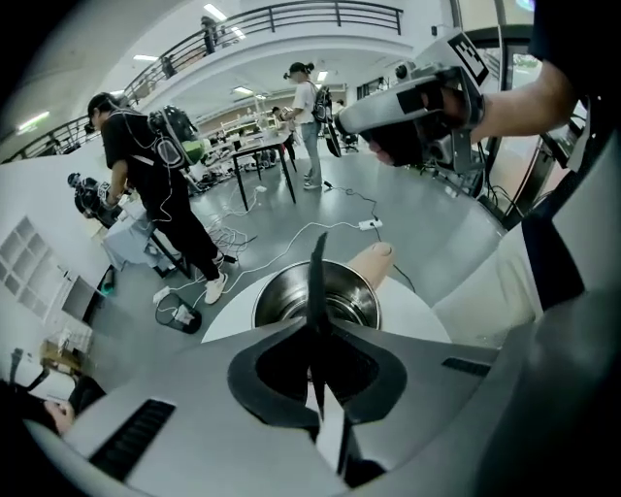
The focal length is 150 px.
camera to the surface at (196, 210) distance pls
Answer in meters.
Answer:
2.399 m.
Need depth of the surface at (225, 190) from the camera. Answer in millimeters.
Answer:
2803 mm.
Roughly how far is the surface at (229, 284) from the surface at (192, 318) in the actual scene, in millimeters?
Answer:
421 mm.
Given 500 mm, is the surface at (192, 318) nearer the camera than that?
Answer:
Nope.
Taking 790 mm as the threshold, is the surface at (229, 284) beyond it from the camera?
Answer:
Yep.
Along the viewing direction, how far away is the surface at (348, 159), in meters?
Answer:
3.167 m.
